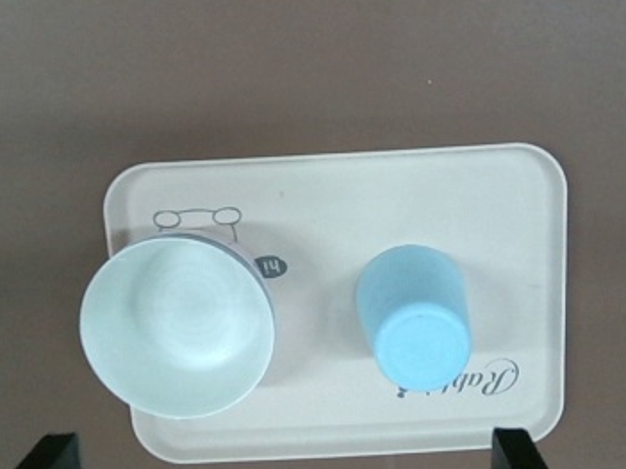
How much distance separates the camera from the surface at (225, 131)? No need to be exact. Use a full sentence. The surface at (225, 131) is at a depth of 454 mm.
Please tell me the depth of the surface at (434, 407) as seen from the camera. No need to be exact. Use a full sentence. The range from the camera to the surface at (434, 407) is 504 mm.
Looking at this photo, what's the depth of the blue cup seen at (418, 318)? No need to be exact. Use a full sentence. From the lens, the blue cup seen at (418, 318) is about 395 mm away.
So is the surface at (211, 393) further from the camera than 980 mm, would you say? Reply YES or NO. NO
What's the length of the vector from the blue cup seen at (418, 318) to the surface at (211, 393)? No need to be exact. Use a full sentence. The distance from the blue cup seen at (418, 318) to the surface at (211, 393) is 152 mm.
What's the as-the-crow-flies distance from the surface at (225, 131) to the surface at (104, 88)? No need to be exact. Use a full sentence. A string stretched from the surface at (225, 131) to the surface at (104, 88) would measure 83 mm.
what is distance of the surface at (68, 412) to the camera
No need to be exact. Use a full sentence. The scene depth at the surface at (68, 412) is 517 mm.
